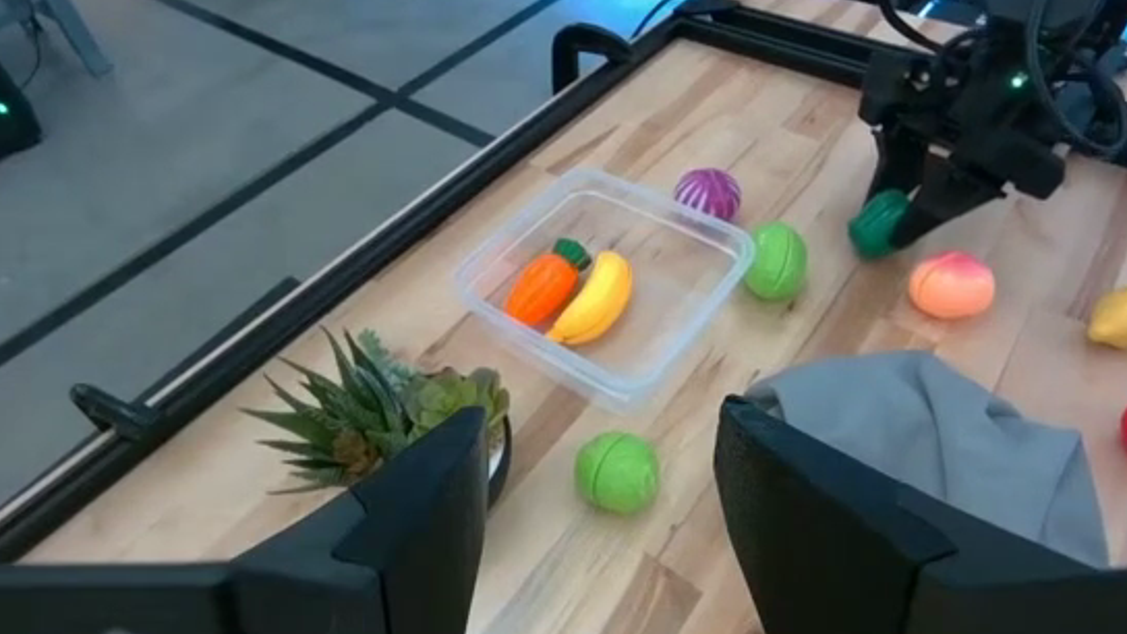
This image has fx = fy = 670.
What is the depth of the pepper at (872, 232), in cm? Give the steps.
Actual span ≈ 5.5 cm
Edge pixels: (864, 258), (887, 191)
Span in the image = √((887 - 864)² + (258 - 191)²) = 71 px
Depth = focal length · actual span / span in the image = 670 · 5.5 / 71 = 51.9 cm
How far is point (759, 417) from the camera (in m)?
0.098
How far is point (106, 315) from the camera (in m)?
1.739
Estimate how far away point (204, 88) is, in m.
2.479
